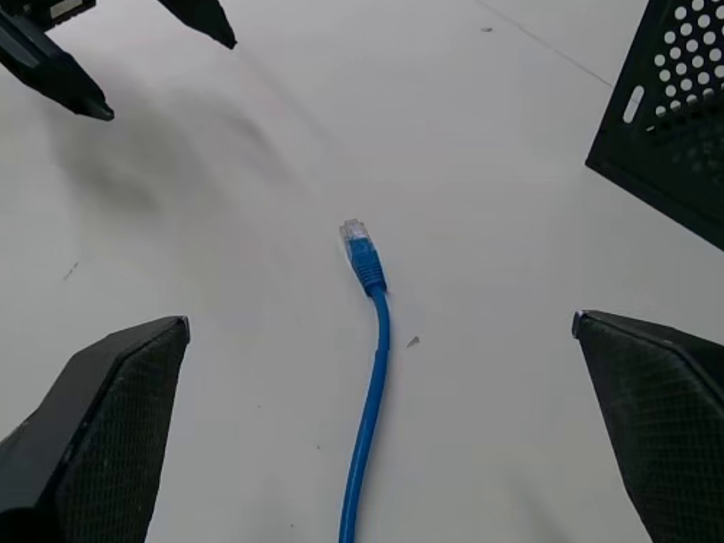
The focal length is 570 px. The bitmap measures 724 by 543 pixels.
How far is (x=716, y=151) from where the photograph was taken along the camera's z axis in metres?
0.249

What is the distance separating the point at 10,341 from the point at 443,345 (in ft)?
0.555

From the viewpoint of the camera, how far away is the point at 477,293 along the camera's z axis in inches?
9.25

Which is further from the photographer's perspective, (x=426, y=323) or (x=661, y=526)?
(x=426, y=323)

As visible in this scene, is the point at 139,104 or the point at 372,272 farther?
the point at 139,104

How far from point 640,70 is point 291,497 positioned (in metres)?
0.230

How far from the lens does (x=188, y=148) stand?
299 mm

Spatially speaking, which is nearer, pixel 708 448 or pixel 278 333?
pixel 708 448

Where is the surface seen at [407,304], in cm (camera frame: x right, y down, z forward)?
(1.8, 1.3, 23.0)

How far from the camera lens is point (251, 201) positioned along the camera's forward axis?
27.1 cm

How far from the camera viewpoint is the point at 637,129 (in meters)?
0.272

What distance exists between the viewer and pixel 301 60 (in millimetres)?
363

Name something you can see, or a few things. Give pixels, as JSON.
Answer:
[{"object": "cord", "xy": [378, 377]}]

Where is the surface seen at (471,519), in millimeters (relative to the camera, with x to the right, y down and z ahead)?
(33, 74, 172)

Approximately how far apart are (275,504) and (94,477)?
119 millimetres

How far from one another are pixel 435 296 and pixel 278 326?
0.210 feet

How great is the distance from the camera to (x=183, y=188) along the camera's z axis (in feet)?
0.909

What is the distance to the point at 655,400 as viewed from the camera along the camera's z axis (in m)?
0.082
